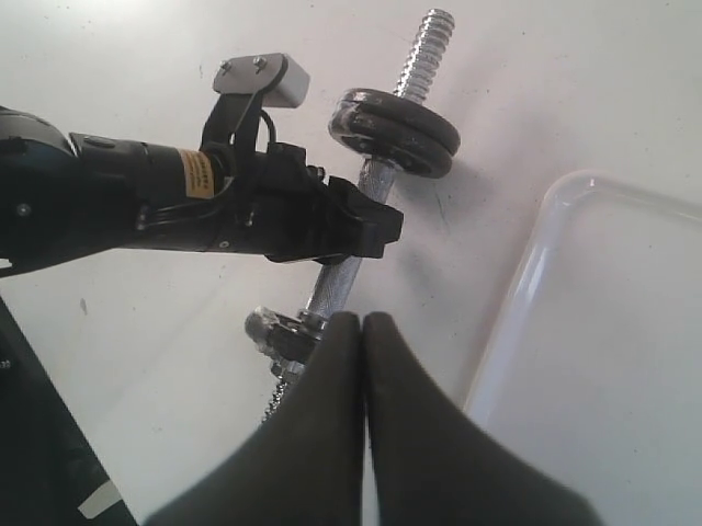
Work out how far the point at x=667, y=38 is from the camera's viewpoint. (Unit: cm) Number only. 40.4
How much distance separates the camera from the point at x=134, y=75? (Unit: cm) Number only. 56.8
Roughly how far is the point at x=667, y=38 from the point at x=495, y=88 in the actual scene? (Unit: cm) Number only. 12.6
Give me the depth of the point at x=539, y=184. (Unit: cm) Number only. 40.7
